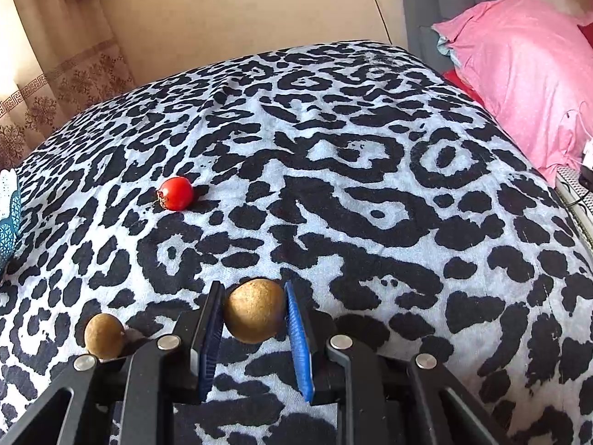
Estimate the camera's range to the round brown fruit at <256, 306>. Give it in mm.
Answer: 105 mm
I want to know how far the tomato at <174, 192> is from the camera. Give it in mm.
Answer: 206 mm
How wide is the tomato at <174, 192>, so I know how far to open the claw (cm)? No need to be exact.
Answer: 3 cm
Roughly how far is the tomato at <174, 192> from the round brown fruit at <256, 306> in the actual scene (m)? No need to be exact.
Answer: 0.13 m
